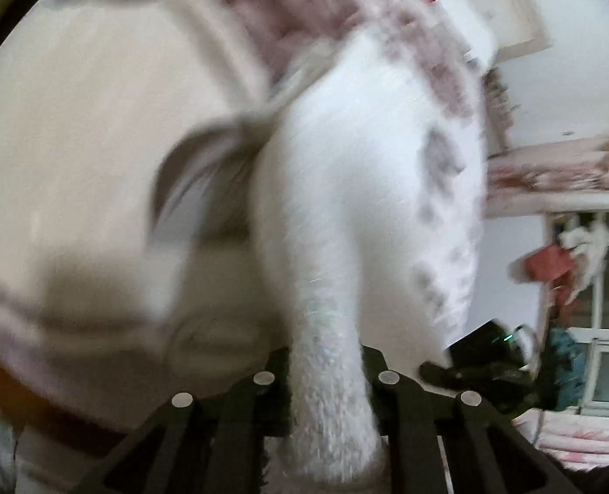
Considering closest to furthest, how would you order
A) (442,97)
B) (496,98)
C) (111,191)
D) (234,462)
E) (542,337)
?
(234,462) → (111,191) → (442,97) → (542,337) → (496,98)

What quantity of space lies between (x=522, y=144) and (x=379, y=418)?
2160mm

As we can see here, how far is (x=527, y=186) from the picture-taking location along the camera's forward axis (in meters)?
1.13

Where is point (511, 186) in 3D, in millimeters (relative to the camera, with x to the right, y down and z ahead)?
(1223, -383, 1223)

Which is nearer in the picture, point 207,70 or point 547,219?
point 207,70

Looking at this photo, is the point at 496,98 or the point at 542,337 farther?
the point at 496,98

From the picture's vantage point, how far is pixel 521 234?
119.3 cm

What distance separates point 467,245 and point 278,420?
0.68 meters

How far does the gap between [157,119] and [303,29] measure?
9.72 inches

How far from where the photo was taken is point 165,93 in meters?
0.18

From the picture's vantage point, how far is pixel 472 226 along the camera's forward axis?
0.63m

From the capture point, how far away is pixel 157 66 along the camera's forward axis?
0.18m

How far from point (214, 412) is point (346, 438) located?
39 millimetres

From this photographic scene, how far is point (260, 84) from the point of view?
240 mm

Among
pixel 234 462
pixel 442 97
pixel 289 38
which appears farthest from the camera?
pixel 442 97

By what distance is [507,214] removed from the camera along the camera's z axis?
129.4 centimetres

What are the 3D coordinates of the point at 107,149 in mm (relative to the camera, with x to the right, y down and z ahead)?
(-158, -79, 162)

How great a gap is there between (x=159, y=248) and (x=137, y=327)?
0.06 m

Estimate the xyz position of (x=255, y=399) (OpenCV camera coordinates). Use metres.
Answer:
(-0.015, 0.043, 0.067)

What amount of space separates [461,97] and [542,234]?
3.275 feet

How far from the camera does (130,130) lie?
171 mm

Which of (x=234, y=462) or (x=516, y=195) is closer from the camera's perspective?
(x=234, y=462)

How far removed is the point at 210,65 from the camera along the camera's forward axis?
0.21 meters
